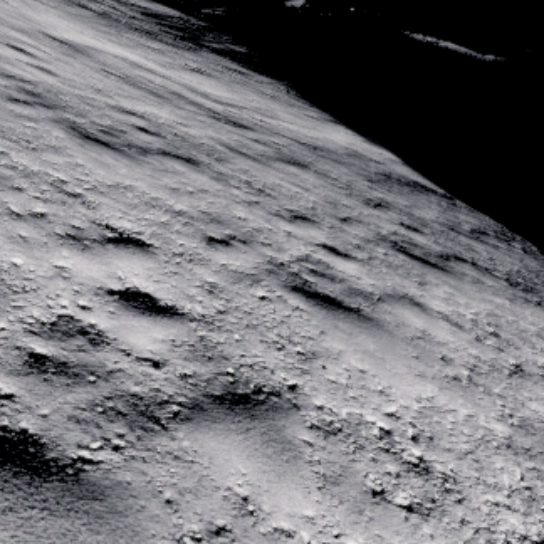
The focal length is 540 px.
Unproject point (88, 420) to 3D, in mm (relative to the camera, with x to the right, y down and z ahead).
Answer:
(-1050, 820, 3069)

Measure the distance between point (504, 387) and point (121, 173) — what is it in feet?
16.9

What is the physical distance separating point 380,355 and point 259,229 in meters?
2.55

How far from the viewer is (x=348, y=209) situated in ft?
35.8

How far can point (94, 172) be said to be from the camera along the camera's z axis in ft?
21.2

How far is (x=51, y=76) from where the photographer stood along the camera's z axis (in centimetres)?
983

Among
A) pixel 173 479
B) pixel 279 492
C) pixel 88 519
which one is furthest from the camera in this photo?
pixel 279 492

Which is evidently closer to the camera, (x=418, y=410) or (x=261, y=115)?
(x=418, y=410)

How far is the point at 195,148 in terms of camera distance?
981cm

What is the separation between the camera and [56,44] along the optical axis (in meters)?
13.0

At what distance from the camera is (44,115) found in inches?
298

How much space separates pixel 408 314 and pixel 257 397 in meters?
3.53

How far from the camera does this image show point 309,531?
3.23 m

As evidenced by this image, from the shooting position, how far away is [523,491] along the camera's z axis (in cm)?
470

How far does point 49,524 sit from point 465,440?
3606 mm

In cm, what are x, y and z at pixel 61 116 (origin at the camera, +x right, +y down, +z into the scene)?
(-331, -244, 786)

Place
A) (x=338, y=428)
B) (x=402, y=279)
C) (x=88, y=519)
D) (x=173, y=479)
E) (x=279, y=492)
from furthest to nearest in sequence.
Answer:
1. (x=402, y=279)
2. (x=338, y=428)
3. (x=279, y=492)
4. (x=173, y=479)
5. (x=88, y=519)

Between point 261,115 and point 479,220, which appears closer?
point 479,220

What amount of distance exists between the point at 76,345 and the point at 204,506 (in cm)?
131

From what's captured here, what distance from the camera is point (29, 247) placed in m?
4.27

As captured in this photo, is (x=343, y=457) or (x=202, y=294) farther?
(x=202, y=294)

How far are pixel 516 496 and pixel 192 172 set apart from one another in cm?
589

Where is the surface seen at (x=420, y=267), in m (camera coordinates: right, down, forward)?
(2.42, -0.14, 9.37)
